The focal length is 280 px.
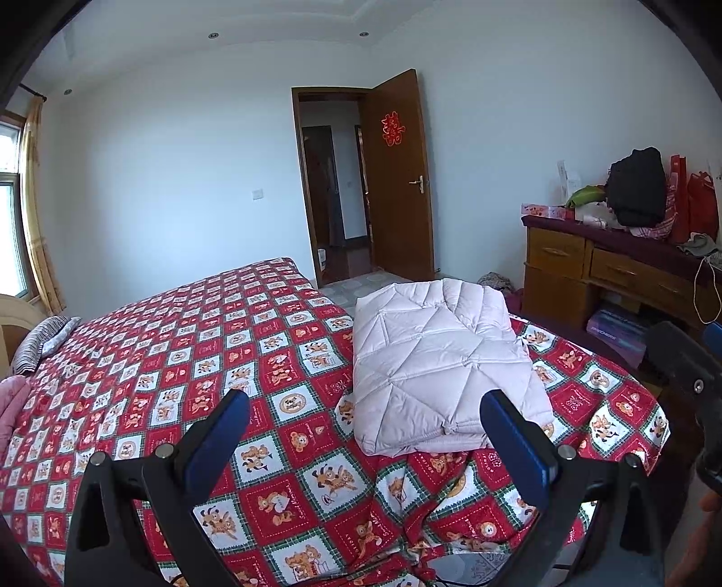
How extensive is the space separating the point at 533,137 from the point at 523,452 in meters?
1.79

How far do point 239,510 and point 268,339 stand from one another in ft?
1.50

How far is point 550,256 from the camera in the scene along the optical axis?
927 millimetres

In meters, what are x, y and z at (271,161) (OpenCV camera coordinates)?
(-0.814, -1.308, 2.078)

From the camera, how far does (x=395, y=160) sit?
2.23 metres

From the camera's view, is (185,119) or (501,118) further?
(185,119)

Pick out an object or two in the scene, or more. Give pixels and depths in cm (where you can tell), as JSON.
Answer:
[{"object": "striped pillow", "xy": [41, 343]}, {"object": "pale pink quilted puffer jacket", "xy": [433, 361], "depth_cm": 35.1}, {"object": "open door", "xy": [397, 180], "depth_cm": 232.0}, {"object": "bed", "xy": [181, 352], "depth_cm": 65.7}]

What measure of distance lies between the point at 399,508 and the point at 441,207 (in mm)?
2211

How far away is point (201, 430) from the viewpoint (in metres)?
0.07

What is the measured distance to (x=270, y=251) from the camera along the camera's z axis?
234.8 centimetres

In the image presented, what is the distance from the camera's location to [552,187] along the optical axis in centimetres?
120.0

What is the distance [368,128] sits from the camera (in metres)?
2.38

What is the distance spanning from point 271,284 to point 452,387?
0.93 m

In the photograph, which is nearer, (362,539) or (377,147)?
(362,539)

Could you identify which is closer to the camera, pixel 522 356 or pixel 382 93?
pixel 522 356

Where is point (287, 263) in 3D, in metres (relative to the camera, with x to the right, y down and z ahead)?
(-0.401, -0.249, 1.397)

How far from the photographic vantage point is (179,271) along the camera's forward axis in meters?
1.98

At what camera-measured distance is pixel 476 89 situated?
1.33 metres
